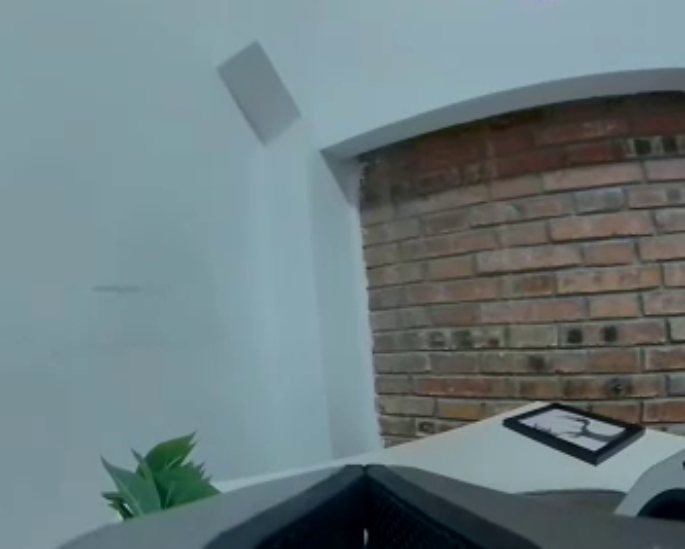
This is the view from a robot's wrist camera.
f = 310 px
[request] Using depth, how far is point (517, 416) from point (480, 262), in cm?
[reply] Best guess: 36.2 cm.
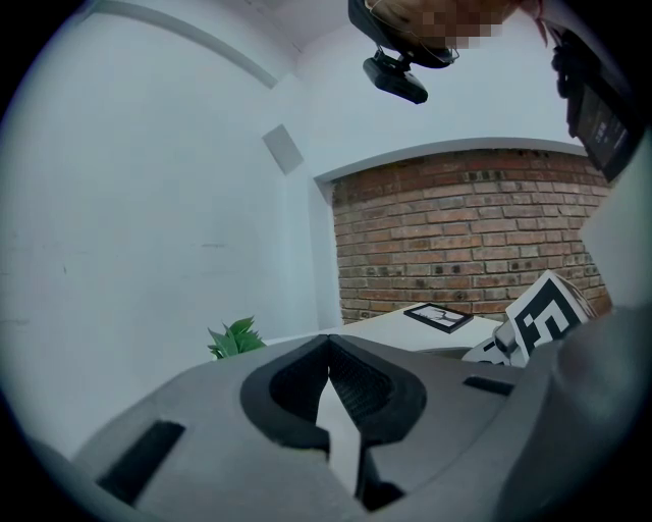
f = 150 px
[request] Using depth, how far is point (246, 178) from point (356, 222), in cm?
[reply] Best guess: 57.5 cm.
